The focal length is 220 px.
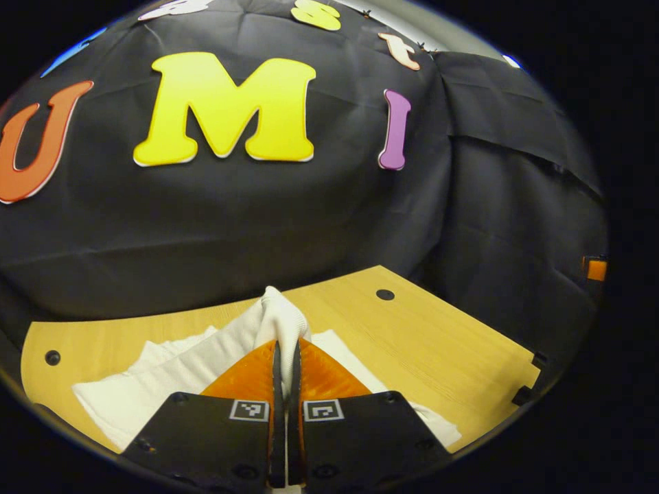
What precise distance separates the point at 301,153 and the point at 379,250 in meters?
0.427

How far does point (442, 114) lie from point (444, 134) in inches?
3.83

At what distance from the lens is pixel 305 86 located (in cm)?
33.6

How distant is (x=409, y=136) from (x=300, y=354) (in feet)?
2.302

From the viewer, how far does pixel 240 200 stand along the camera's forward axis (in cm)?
35.3

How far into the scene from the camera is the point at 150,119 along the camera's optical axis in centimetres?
20.0

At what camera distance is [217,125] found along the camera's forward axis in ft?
0.904

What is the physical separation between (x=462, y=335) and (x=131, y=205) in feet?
2.313

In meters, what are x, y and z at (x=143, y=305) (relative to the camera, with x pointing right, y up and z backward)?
(-0.352, -0.131, -0.297)

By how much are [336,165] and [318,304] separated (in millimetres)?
354

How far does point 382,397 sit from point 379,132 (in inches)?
23.88

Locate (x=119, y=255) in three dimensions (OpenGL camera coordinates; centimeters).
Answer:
(-35.0, -1.5, -24.3)

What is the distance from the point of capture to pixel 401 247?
29.88 inches

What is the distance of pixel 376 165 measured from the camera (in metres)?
0.536

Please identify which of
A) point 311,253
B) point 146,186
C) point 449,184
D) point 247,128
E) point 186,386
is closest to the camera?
point 186,386

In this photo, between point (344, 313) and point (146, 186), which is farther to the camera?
point (344, 313)

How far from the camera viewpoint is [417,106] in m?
0.547

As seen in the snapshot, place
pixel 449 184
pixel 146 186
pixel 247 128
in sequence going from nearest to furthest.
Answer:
pixel 146 186 → pixel 247 128 → pixel 449 184

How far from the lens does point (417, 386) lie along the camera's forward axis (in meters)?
0.262

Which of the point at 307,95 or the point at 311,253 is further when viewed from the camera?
the point at 311,253

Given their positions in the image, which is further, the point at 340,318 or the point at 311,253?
the point at 311,253

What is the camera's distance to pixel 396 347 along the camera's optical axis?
35.4cm

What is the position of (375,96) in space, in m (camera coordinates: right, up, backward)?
(0.148, 0.452, -0.448)
